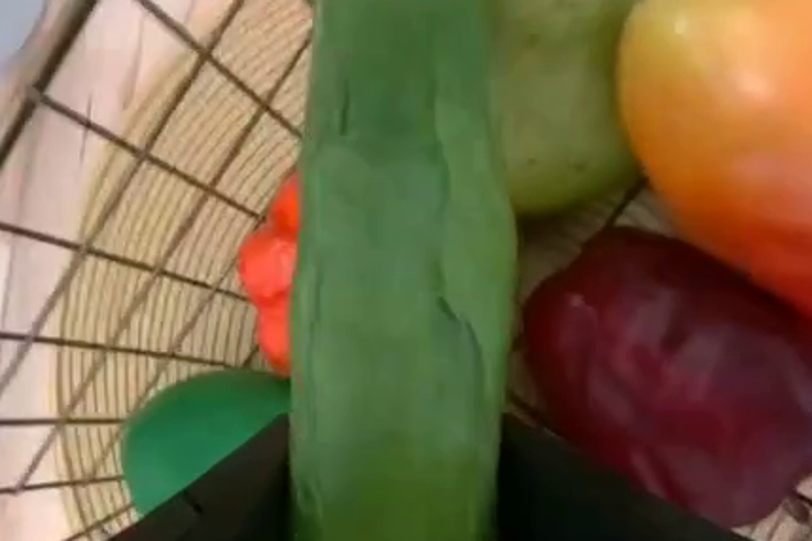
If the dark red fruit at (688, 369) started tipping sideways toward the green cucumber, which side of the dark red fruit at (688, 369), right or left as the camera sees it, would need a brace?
left
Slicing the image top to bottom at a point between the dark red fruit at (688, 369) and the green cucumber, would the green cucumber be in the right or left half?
left
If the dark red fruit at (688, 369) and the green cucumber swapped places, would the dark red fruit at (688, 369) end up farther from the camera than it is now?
no
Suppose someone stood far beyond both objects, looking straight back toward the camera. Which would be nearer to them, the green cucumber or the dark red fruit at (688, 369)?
the dark red fruit
